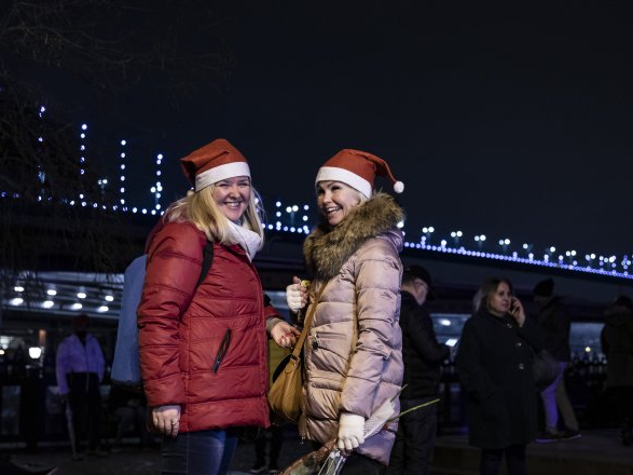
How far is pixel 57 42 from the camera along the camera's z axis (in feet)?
18.6

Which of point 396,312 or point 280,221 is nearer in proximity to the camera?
point 396,312

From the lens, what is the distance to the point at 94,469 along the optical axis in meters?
10.2

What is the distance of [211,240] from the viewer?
3454 millimetres

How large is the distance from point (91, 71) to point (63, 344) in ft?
20.4

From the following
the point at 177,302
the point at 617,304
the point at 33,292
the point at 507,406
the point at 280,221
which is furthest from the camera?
the point at 280,221

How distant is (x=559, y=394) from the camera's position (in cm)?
1020

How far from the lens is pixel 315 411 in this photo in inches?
131

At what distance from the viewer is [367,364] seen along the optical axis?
3.19 metres

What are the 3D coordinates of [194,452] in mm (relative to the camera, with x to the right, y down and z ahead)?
(-424, 751, 3277)

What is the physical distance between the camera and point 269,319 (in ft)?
12.6

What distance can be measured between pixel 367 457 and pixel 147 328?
89cm

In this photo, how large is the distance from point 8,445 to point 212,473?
34.0ft

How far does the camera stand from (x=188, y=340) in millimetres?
3286

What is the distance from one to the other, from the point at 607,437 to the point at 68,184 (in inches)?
266

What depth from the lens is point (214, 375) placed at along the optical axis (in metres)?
3.28

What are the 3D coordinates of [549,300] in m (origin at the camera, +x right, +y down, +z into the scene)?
(2.52, 0.68, 9.92)

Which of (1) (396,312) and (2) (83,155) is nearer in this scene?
(1) (396,312)

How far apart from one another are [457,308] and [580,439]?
36457 millimetres

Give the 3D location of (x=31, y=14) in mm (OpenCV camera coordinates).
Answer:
(-1683, -1320, 5627)

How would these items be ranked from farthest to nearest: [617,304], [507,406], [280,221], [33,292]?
[280,221] > [617,304] > [33,292] > [507,406]

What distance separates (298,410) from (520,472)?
2991 millimetres

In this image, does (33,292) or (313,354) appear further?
(33,292)
